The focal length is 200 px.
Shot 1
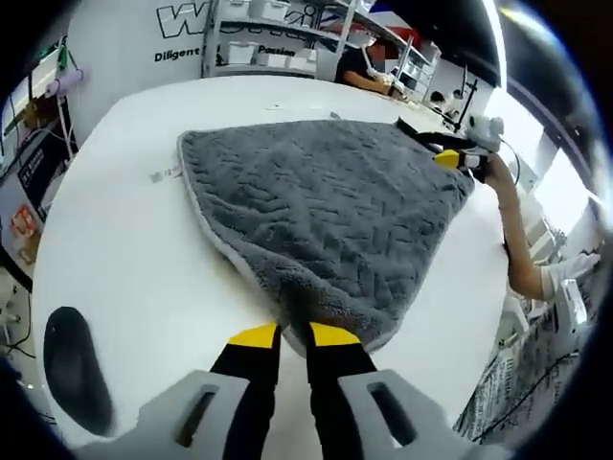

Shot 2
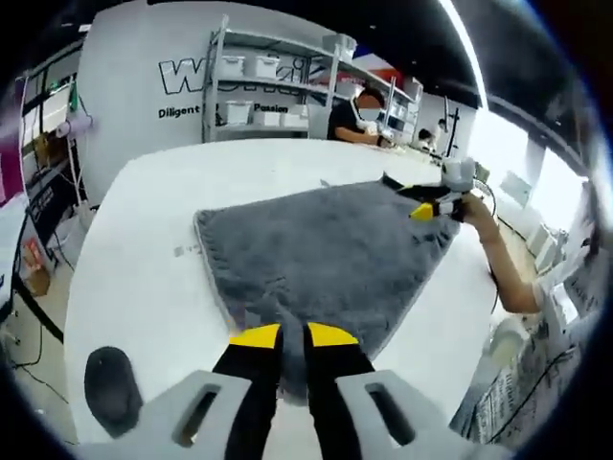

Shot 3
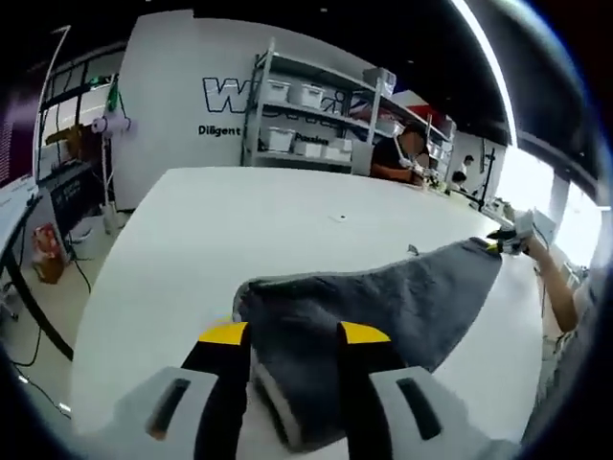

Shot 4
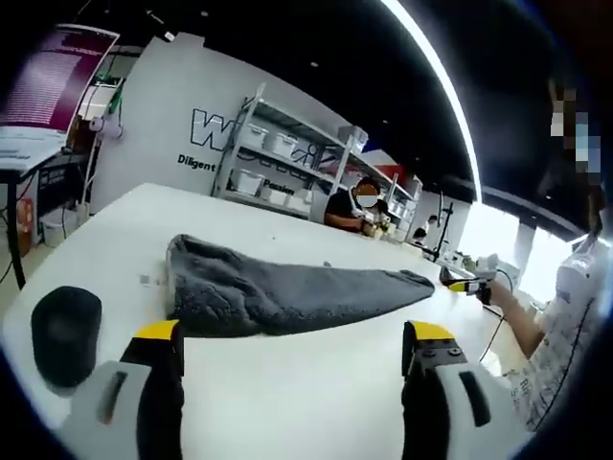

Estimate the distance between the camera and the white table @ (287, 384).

134 mm

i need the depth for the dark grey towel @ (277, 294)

249 mm

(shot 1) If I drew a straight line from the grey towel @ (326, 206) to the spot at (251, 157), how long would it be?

107 mm

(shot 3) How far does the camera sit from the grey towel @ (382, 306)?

215 mm

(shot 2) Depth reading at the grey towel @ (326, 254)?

289 mm

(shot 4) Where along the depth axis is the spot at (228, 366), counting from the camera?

133 mm

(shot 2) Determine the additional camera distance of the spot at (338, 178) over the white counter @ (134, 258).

378 mm

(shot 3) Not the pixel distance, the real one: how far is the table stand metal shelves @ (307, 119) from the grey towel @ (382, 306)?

2868 mm

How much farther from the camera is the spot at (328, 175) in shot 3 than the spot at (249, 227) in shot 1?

863 mm

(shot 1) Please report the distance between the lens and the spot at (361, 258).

162 mm

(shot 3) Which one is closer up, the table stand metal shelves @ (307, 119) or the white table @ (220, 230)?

the white table

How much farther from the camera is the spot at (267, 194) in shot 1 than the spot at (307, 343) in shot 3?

27 mm

